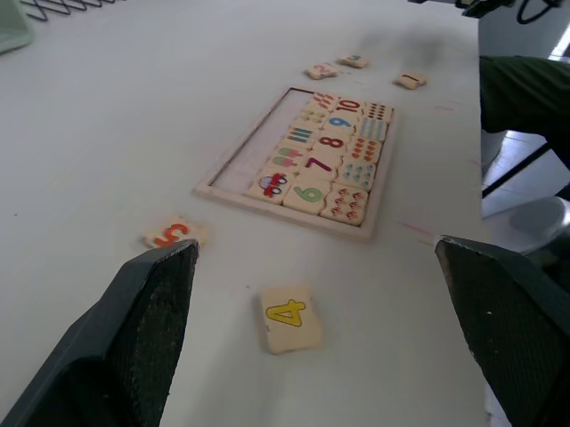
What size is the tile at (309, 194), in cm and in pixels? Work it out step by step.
Real size ~ 2.6 cm
Endpoints: (291, 188), (324, 200)
Apparent size = sqrt((324 - 291)**2 + (200 - 188)**2) = 35 px
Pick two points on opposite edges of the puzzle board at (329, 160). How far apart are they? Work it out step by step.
Real size ~ 12.6 cm
Endpoints: (244, 136), (386, 176)
Apparent size = sqrt((386 - 244)**2 + (176 - 136)**2) = 148 px
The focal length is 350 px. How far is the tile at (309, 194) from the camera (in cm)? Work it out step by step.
Distance from the camera = focal length * real size / apparent size = 350 * 2.6 / 35 = 26.0 cm
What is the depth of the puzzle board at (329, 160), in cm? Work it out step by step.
Distance from the camera = focal length * real size / apparent size = 350 * 12.6 / 148 = 29.8 cm
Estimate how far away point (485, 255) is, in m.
0.079
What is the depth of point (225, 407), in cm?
15.3
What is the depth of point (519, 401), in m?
0.067
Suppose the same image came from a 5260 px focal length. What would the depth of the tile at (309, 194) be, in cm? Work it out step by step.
Distance from the camera = focal length * real size / apparent size = 5260 * 2.6 / 35 = 390.7 cm
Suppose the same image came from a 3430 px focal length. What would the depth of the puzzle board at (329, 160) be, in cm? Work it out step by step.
Distance from the camera = focal length * real size / apparent size = 3430 * 12.6 / 148 = 292.0 cm
